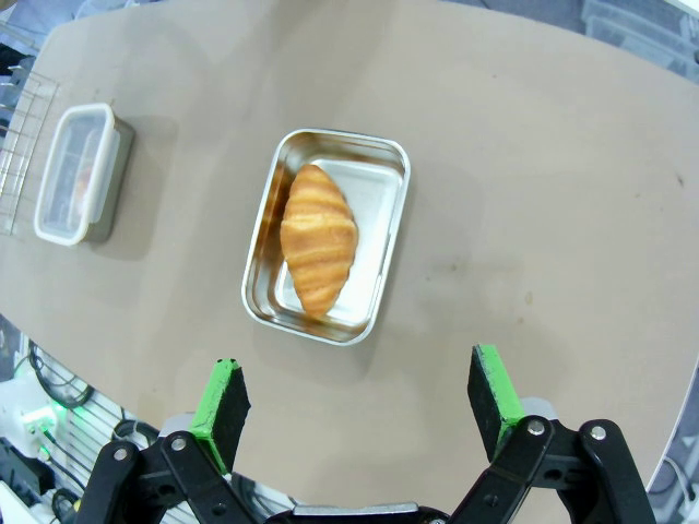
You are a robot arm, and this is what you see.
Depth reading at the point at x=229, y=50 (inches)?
17.3in
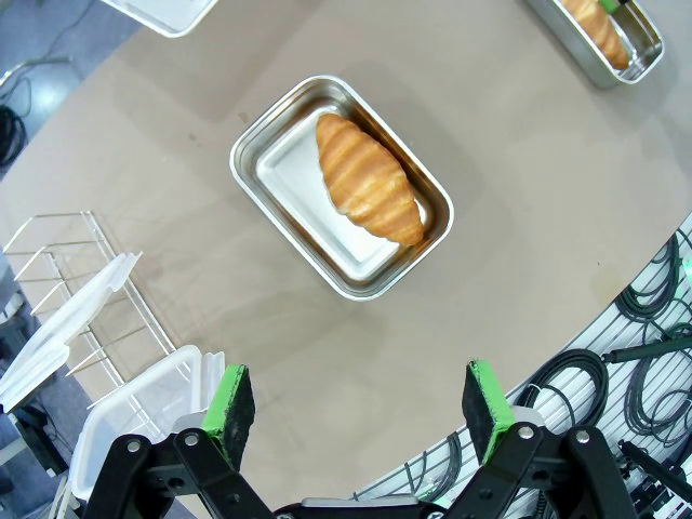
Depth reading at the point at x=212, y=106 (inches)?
14.7in
